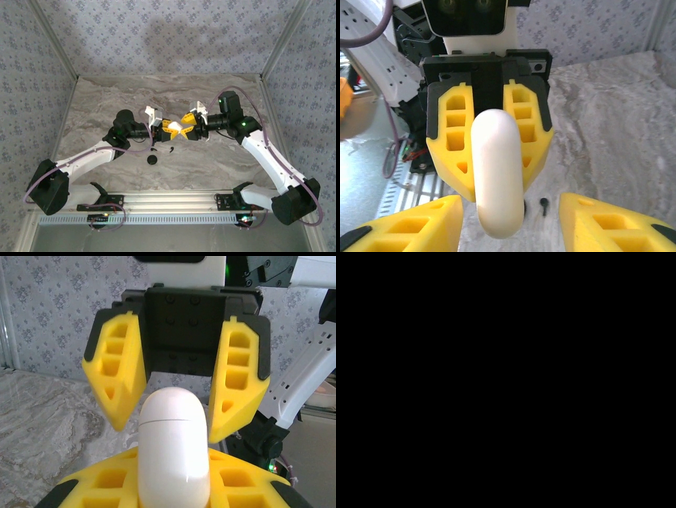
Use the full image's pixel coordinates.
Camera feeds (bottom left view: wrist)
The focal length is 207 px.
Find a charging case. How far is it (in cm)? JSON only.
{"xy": [173, 450], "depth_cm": 5.4}
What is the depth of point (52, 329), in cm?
67.7
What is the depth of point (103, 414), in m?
0.545
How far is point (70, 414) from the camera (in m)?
0.521
